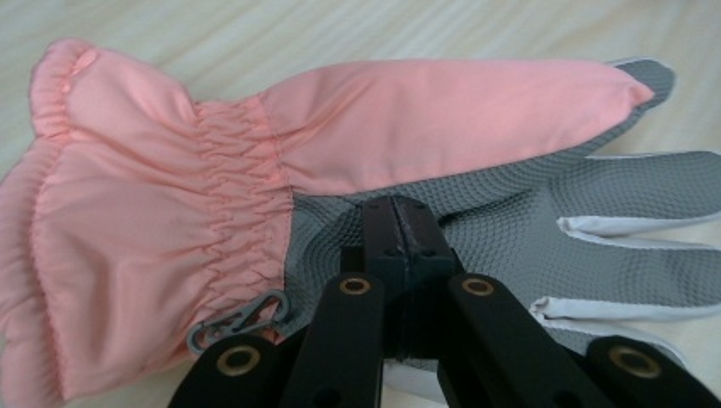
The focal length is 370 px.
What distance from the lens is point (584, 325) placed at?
0.12 m

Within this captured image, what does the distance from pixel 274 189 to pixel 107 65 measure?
0.223 feet

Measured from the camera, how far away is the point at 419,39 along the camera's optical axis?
0.534 ft

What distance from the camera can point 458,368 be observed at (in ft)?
0.23

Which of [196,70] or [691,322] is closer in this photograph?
[691,322]

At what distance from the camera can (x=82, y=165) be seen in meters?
0.12

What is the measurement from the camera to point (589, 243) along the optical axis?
0.13m

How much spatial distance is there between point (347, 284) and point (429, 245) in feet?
0.07

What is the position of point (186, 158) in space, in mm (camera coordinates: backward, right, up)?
(-130, -62, 16)

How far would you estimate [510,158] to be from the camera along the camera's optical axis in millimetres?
115

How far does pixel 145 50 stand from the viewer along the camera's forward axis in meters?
0.15

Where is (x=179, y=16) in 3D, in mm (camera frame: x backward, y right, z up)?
(-158, -78, 81)

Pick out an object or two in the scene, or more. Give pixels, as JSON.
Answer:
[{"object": "textured grey palm", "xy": [509, 221]}, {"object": "gathered pink cuff", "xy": [162, 221]}]

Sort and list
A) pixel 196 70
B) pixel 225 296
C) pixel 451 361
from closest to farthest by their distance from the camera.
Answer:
pixel 451 361, pixel 225 296, pixel 196 70

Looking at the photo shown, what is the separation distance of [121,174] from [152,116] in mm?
23

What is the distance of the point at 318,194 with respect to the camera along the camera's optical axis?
127 millimetres

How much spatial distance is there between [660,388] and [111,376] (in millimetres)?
125

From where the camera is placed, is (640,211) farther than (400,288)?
Yes
